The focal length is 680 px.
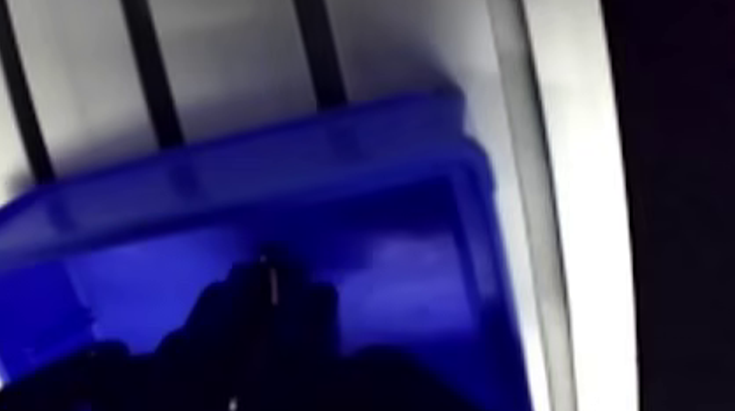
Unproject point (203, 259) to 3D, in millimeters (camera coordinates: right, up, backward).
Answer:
(-49, -16, -199)

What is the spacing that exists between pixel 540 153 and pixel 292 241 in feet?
0.242

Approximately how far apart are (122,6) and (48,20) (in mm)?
27

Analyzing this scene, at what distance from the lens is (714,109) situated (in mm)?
1037

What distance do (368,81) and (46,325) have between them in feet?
0.422

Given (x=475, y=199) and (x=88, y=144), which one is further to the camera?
(x=88, y=144)

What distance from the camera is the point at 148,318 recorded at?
0.688 feet

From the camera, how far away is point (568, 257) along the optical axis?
18.3 centimetres

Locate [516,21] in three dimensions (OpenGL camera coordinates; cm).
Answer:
(3.9, 4.9, -17.0)

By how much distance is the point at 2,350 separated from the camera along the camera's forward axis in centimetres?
18.5

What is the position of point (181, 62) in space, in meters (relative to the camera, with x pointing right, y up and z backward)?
(-0.052, 0.040, -0.182)

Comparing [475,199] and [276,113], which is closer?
[475,199]

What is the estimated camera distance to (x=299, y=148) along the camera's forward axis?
0.143 m

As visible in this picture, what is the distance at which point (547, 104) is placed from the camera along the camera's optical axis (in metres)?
0.171

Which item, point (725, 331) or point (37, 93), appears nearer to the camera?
point (37, 93)

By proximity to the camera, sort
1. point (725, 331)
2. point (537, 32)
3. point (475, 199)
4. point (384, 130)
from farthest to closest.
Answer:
point (725, 331) → point (537, 32) → point (384, 130) → point (475, 199)

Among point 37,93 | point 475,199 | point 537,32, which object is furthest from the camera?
point 37,93

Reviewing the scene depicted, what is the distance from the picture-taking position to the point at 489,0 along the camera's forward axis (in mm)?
168

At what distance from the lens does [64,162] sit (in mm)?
198

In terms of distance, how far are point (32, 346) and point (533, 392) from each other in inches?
6.37

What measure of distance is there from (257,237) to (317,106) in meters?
0.042

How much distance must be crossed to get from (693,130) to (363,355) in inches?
43.01

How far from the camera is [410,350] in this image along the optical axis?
19.9 cm
